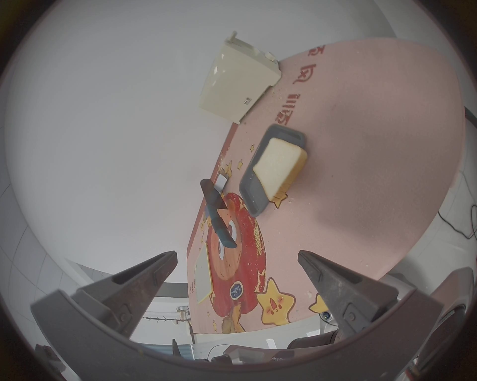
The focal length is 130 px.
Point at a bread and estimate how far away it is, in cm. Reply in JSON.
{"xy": [282, 160], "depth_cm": 16.3}
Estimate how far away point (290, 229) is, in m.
0.160
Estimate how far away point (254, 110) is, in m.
0.339
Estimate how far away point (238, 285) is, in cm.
23.2
